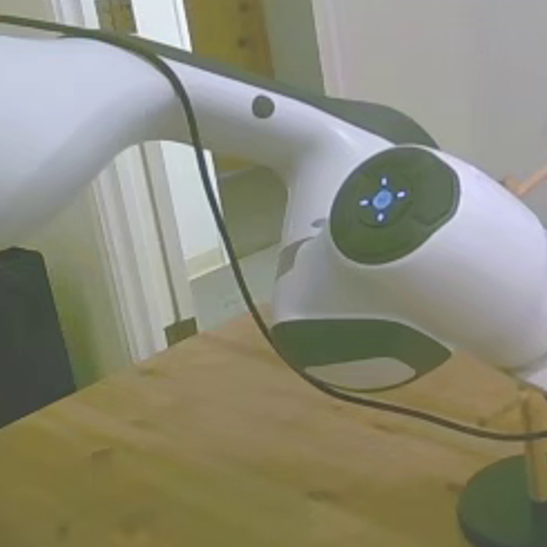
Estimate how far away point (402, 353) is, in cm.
47.2
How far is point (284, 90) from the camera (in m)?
0.527
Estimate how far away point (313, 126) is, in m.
0.531
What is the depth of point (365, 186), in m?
0.443
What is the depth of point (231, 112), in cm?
50.3
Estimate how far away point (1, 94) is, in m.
0.387
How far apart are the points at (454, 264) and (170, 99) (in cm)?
18.2
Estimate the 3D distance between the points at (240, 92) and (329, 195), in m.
0.079
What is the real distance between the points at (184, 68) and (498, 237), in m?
0.200
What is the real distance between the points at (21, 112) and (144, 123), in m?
0.082
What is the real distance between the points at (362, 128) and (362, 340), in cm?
14.1
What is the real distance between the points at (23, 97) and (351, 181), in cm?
16.0
